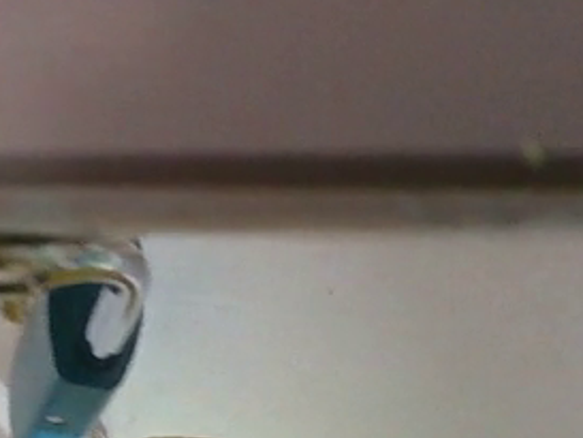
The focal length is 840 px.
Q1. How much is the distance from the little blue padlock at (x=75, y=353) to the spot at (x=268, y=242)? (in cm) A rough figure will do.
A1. About 3 centimeters, straight-line.

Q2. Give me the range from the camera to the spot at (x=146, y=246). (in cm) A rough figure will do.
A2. 12 centimeters from the camera.

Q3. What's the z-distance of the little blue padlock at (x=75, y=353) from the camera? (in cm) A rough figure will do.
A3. Maybe 11 centimeters.

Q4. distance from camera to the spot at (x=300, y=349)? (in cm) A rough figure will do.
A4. Approximately 12 centimeters.

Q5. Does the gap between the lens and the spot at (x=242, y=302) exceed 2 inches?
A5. Yes.

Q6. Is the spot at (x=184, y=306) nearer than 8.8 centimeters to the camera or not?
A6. No.

